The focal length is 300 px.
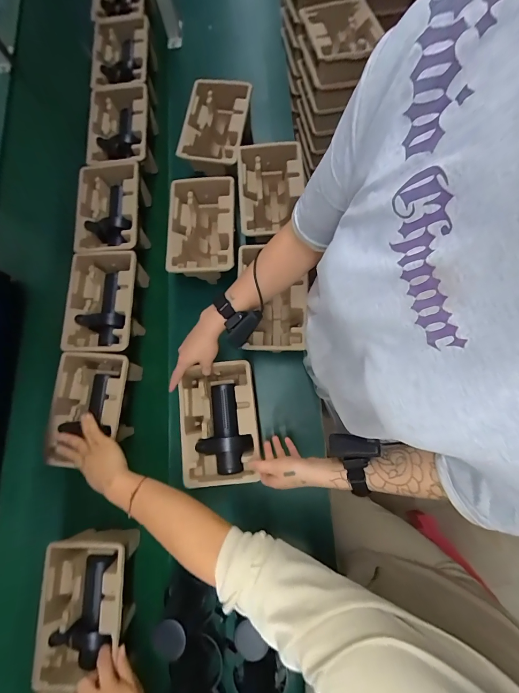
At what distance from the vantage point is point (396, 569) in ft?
2.14

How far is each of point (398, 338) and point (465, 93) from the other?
0.524 feet

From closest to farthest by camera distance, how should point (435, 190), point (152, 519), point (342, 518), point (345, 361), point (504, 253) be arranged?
point (504, 253)
point (435, 190)
point (345, 361)
point (152, 519)
point (342, 518)

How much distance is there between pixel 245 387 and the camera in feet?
1.95

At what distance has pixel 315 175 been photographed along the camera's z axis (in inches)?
13.95

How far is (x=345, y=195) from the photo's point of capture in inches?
12.03

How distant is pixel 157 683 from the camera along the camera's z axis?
0.50 m

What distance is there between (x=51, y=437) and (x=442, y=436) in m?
0.68

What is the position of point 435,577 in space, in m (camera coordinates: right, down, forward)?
(0.380, 0.499, 0.654)

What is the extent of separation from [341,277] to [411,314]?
0.256 feet

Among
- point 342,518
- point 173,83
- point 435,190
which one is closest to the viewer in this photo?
point 435,190

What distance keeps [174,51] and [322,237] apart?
933 millimetres

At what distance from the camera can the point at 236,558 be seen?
433 millimetres

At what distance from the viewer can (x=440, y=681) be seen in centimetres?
34.5

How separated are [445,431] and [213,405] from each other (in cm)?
46.5

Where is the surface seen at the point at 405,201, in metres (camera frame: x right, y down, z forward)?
(0.103, -0.102, 0.213)

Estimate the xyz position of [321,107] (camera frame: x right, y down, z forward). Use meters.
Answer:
(0.136, -0.519, 0.659)

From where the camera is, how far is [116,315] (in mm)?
643

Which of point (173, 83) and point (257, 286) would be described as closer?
point (257, 286)

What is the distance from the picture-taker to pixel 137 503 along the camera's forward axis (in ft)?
1.58

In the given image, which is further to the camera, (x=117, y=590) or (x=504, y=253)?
(x=117, y=590)

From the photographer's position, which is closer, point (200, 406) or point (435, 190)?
point (435, 190)

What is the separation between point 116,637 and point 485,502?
62.2 cm
